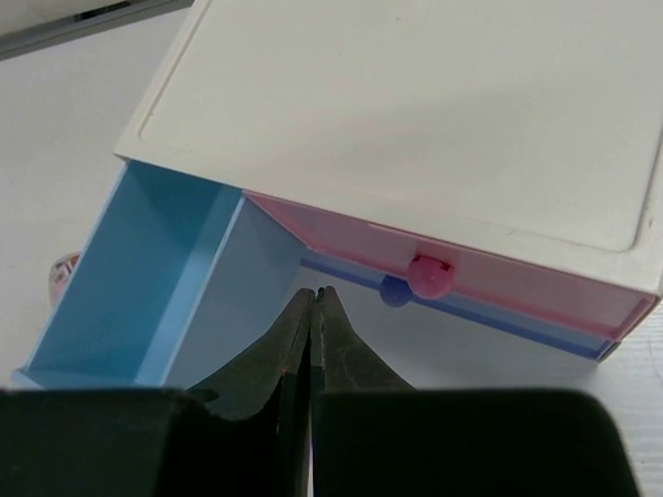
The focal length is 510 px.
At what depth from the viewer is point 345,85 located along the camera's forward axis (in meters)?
0.20

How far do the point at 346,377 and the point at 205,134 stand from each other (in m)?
0.17

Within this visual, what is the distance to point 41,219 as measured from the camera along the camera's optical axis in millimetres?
487

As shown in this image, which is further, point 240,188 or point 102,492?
point 240,188

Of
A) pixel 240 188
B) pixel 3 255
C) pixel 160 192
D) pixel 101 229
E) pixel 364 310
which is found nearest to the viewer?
pixel 240 188

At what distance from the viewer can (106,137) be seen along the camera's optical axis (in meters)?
0.49

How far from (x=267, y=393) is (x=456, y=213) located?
11.2 cm

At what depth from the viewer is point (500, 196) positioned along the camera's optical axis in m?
0.17

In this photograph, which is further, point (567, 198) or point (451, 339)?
point (451, 339)

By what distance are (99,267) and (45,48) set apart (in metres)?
0.48

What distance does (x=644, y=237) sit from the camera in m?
0.14

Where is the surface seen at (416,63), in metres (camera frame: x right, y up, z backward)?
(0.033, 0.072, -0.196)

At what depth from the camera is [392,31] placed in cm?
20.6

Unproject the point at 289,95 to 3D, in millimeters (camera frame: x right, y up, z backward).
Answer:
(-18, 65, -213)

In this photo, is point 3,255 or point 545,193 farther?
point 3,255

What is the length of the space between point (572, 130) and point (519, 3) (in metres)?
0.06

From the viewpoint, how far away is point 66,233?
0.47 meters

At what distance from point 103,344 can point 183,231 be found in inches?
2.85

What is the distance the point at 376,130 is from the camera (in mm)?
192

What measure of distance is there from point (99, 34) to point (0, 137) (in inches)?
6.27

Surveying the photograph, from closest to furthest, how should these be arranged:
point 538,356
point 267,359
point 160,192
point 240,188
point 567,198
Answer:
point 267,359 < point 567,198 < point 240,188 < point 160,192 < point 538,356

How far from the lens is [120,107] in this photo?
0.50 metres

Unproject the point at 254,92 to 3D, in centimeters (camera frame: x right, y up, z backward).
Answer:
(-3.4, 6.9, -22.1)
